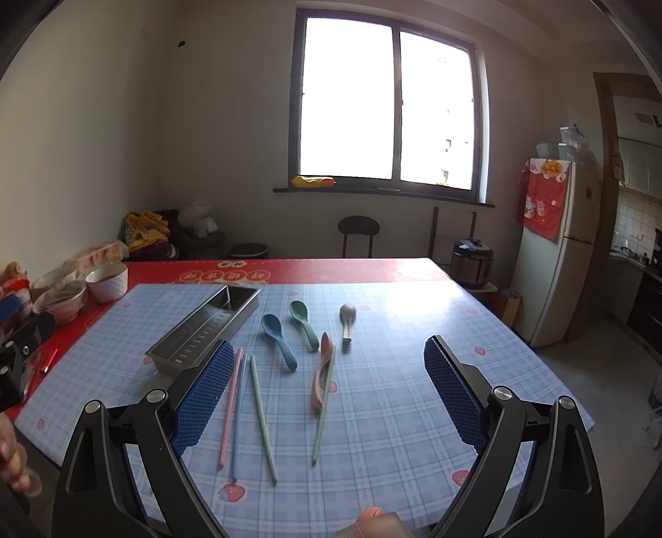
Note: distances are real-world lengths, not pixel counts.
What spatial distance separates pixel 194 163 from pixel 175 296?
1143 mm

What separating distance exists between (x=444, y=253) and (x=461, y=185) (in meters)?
0.569

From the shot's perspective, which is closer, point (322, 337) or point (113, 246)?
point (322, 337)

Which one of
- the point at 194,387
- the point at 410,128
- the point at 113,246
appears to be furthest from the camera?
the point at 410,128

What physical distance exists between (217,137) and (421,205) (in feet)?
4.529

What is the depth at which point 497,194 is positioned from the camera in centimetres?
155.6

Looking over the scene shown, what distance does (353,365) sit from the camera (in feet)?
1.309

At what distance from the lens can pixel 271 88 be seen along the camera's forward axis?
1236 mm

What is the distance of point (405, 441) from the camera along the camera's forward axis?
0.257m

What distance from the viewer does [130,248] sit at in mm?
884

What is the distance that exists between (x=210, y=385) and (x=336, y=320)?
0.446 m

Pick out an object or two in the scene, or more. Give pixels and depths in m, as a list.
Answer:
- counter [393,405]: 0.316 m

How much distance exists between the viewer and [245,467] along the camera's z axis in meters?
0.220

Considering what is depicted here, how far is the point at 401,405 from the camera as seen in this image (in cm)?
31.5

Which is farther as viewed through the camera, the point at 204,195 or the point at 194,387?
the point at 204,195

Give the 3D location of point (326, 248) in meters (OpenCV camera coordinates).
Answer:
(0.003, -0.164, 1.608)

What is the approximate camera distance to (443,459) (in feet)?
0.736

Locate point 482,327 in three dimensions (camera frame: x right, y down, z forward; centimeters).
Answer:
(34.6, 11.7, 48.2)
